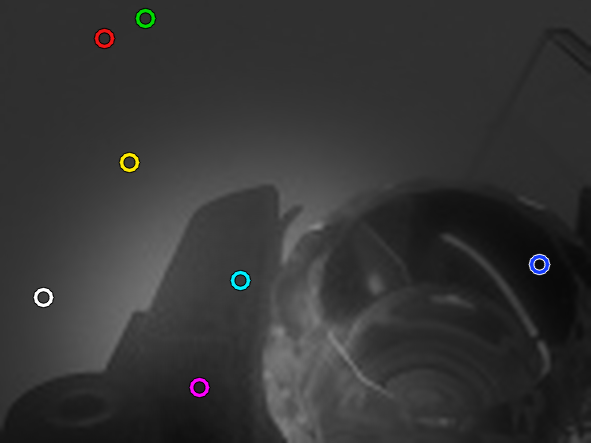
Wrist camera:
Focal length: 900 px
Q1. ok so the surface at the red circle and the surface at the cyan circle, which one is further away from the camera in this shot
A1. The surface at the red circle is the more distant one.

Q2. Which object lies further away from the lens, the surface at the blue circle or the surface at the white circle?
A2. The surface at the white circle is the farther one.

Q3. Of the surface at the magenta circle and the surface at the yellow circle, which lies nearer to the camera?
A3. Should be the surface at the magenta circle.

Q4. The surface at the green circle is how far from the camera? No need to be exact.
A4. 0.33 m.

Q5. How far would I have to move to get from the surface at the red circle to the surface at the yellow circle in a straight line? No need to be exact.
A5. I get 0.06 m.

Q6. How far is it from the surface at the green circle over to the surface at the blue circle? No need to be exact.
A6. Roughly 0.27 m in a straight line.

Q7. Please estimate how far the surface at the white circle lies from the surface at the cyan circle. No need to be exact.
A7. Around 0.19 m.

